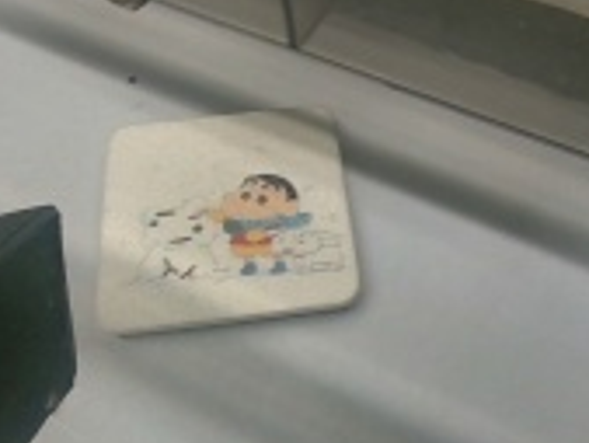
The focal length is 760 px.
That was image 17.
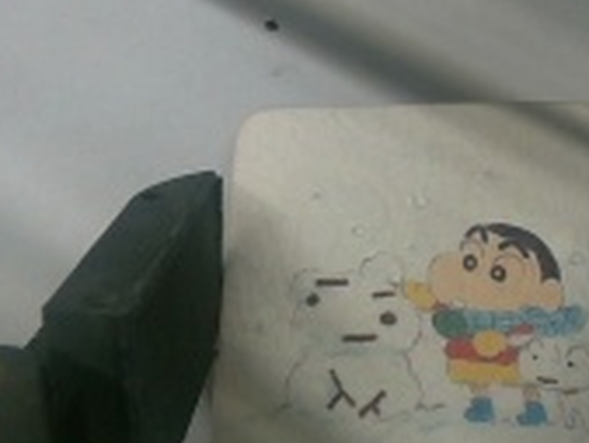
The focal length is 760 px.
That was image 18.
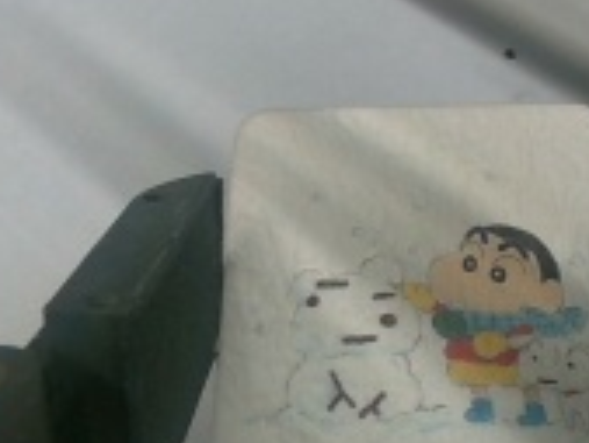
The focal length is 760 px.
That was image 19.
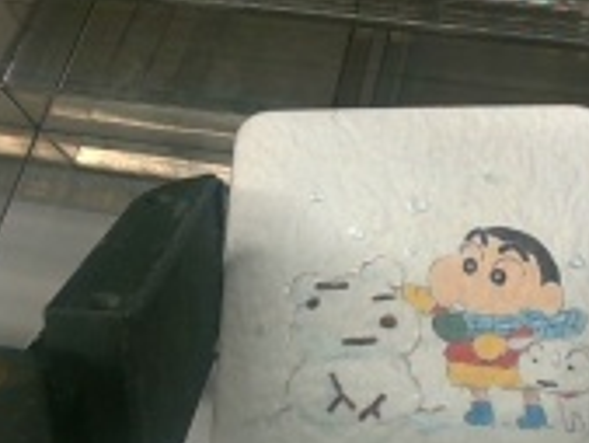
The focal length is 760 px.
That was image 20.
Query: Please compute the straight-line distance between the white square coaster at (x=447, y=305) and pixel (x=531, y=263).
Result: They're about 1.1 centimetres apart.
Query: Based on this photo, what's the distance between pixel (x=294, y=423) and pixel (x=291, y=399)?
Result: Approximately 0.3 centimetres.
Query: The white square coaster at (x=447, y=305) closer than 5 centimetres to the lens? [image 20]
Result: no
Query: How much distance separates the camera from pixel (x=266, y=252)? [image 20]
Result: 9.2 centimetres.
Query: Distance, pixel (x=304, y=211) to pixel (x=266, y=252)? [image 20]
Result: About 0.7 centimetres.
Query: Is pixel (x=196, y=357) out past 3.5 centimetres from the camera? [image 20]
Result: yes
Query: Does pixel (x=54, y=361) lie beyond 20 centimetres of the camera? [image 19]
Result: no
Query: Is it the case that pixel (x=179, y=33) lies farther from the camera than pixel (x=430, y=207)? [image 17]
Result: yes
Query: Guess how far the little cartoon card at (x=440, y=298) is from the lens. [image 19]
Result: Around 8.6 centimetres.
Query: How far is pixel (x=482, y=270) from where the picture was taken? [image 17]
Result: It's 17.2 centimetres away.
